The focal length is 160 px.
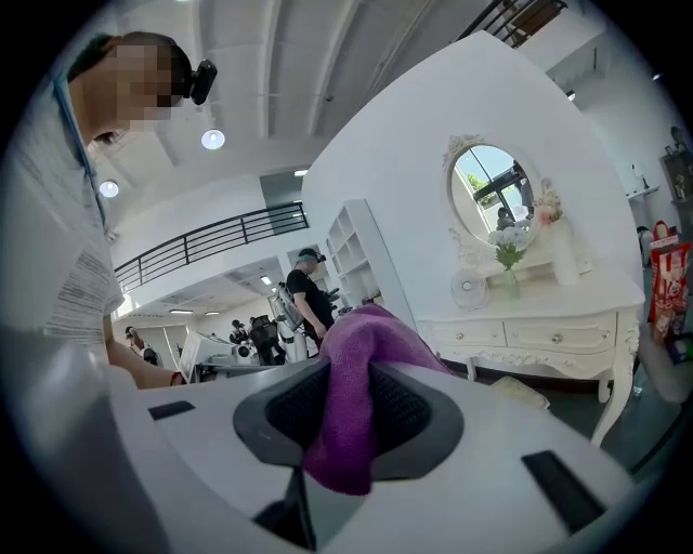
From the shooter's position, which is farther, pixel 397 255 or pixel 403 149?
pixel 397 255

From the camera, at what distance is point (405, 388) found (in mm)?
67

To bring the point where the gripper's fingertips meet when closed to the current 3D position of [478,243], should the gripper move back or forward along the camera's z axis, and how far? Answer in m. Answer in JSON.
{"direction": "forward", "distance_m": 0.671}

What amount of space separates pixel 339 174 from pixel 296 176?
3.273 m

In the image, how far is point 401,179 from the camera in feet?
3.709

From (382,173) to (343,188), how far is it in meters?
0.780

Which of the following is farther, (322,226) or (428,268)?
(322,226)

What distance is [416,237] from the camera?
3.992 feet

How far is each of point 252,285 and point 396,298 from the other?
453.7cm

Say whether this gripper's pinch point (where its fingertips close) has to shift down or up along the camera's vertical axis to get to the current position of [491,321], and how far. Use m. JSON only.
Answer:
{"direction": "down", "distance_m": 0.117}

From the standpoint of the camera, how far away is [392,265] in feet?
5.276

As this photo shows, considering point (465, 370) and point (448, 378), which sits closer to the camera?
point (448, 378)

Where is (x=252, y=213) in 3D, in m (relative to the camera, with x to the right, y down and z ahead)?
(-2.447, -1.633, 3.629)

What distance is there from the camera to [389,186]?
4.185 feet

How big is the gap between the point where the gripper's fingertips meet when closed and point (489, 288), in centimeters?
75.8

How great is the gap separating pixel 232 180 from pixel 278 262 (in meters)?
2.828

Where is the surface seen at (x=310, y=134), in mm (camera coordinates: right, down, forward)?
(-1193, -4366, 3951)

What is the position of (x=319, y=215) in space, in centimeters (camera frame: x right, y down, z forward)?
(-56.1, -118.5, 296.5)

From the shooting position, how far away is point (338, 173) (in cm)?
192.0

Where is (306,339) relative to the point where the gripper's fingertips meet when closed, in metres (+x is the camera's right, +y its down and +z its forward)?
(-0.391, 0.521, 1.345)

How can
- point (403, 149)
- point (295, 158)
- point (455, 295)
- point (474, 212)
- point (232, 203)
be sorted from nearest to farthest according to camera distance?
point (455, 295) < point (474, 212) < point (403, 149) < point (232, 203) < point (295, 158)

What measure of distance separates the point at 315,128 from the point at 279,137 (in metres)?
1.088

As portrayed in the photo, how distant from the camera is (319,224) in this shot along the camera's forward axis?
3.107 metres

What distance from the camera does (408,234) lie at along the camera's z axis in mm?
1277

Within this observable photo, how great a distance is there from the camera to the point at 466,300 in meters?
0.618

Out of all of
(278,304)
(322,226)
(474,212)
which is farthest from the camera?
(322,226)

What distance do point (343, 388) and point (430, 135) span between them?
126.8 centimetres
